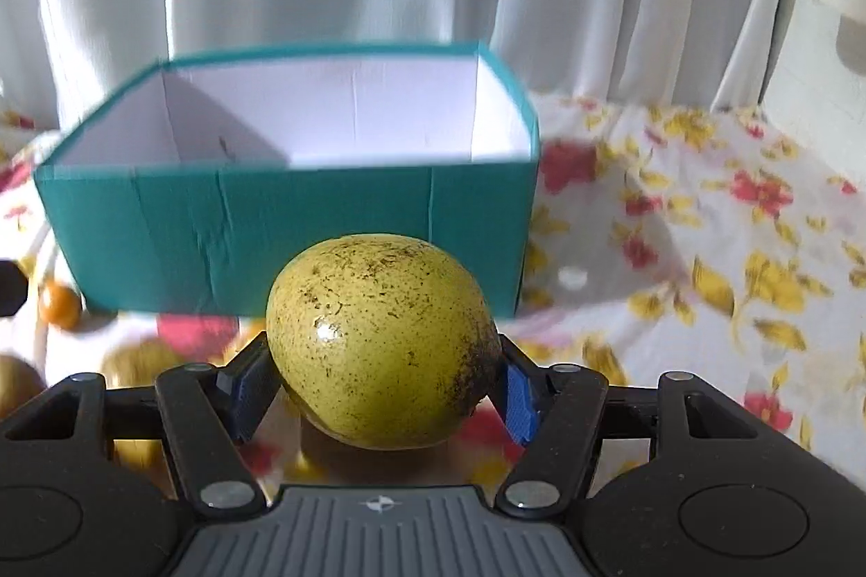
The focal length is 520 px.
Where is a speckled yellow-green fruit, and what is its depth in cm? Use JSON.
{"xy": [382, 342], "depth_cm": 10.6}
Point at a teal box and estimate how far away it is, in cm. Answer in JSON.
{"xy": [290, 210], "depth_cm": 24.8}
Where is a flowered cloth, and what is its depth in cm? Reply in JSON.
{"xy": [720, 252], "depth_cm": 33.4}
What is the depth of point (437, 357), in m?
0.107
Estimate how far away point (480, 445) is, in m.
0.226
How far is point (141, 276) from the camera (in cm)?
27.6
